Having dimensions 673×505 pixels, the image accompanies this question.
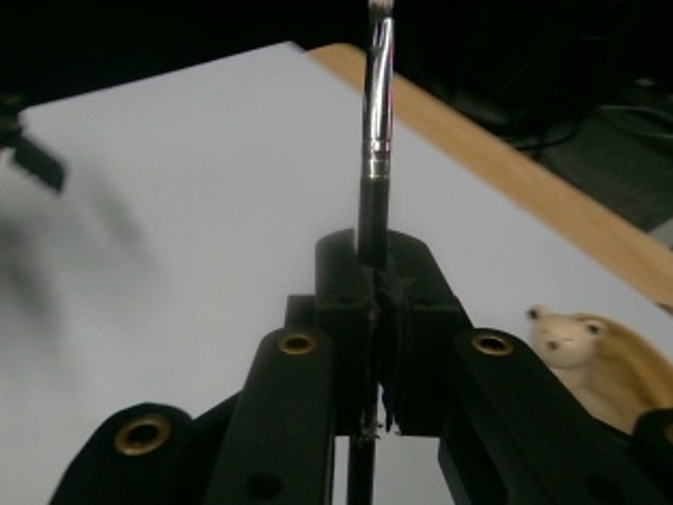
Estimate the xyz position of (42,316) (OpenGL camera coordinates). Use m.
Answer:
(-0.210, -0.045, -0.325)

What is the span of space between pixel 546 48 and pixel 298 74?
113.4 cm

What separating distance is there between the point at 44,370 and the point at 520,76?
1.543m

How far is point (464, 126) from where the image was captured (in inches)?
22.36

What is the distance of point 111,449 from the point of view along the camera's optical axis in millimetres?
55

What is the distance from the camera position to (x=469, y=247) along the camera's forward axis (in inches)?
15.80

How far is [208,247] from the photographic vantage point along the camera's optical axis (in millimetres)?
381

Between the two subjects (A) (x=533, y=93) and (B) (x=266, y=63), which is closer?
(B) (x=266, y=63)

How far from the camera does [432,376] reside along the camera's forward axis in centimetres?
7.8

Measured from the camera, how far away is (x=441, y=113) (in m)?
0.585

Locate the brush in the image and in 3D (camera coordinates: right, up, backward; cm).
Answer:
(378, 111), at (0.8, 2.8, -9.1)

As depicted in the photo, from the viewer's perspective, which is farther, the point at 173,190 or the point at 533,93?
the point at 533,93

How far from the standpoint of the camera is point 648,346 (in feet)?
0.834

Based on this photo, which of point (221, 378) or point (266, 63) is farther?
point (266, 63)

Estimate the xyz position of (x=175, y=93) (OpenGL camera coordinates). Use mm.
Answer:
(-188, 185, -538)

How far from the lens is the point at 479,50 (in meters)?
1.494

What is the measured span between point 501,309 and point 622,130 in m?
1.770

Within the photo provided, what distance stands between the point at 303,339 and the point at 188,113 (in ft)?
1.624
